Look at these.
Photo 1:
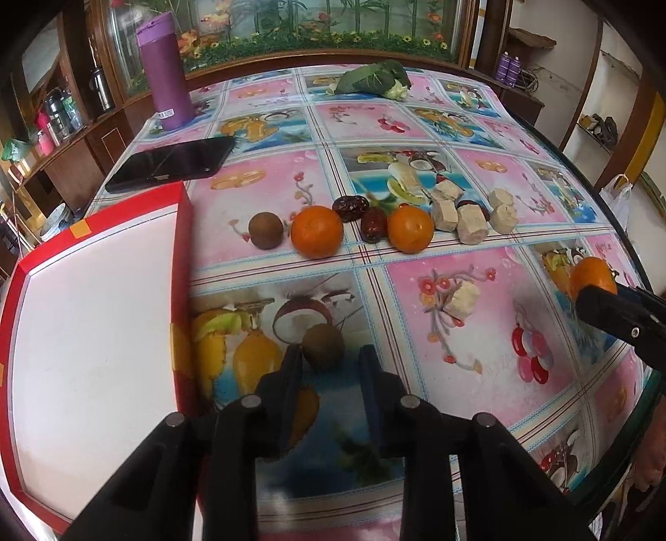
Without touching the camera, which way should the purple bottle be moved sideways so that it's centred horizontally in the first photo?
right
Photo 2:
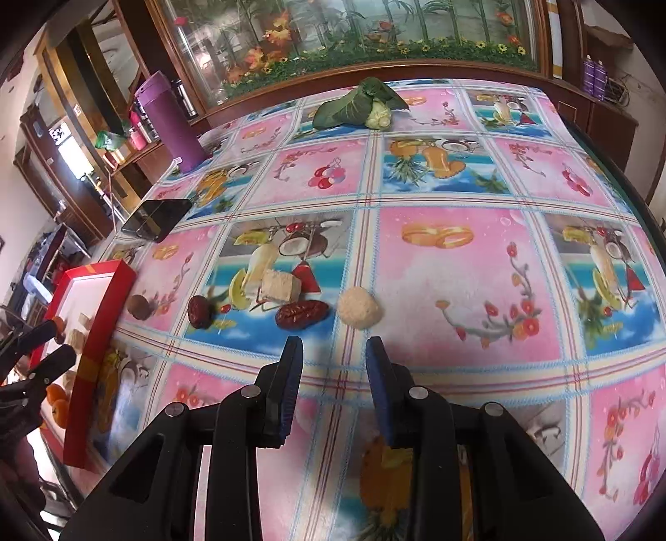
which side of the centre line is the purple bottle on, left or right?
left
